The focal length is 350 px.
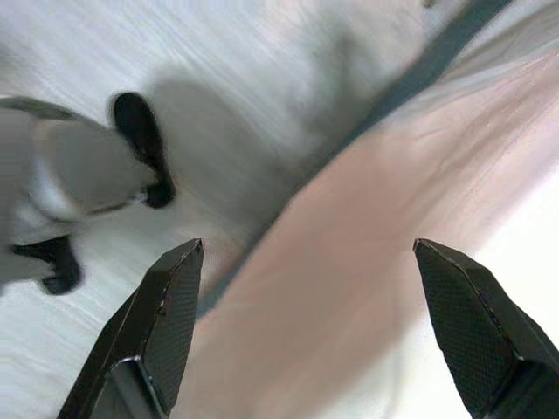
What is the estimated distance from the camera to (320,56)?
0.578m

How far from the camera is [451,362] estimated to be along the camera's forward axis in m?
0.091

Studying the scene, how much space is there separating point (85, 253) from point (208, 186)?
0.216m

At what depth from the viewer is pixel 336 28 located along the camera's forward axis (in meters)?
0.574

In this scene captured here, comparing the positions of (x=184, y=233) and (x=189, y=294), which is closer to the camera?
(x=189, y=294)

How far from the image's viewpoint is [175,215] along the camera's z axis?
577 mm

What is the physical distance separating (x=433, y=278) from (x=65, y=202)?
216mm

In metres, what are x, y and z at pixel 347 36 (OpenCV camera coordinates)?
(0.111, -0.281, 0.580)

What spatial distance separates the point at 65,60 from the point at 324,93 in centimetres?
38.9

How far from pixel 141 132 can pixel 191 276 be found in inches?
19.36

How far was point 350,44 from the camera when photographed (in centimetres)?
58.4

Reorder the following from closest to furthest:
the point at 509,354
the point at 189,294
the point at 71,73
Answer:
the point at 509,354 < the point at 189,294 < the point at 71,73

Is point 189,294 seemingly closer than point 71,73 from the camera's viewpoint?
Yes

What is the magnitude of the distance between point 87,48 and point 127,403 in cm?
56.5

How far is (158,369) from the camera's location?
0.072 meters

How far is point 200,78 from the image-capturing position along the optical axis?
540 millimetres

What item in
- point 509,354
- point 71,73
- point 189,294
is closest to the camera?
point 509,354

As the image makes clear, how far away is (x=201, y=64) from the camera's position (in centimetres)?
53.7

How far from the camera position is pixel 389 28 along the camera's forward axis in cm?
59.1

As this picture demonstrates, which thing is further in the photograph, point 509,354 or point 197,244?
point 197,244

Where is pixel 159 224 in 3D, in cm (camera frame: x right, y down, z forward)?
(-19.4, 2.9, 57.2)

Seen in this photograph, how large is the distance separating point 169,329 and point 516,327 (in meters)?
0.072

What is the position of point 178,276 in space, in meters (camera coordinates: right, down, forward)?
(-0.025, 0.017, 0.086)
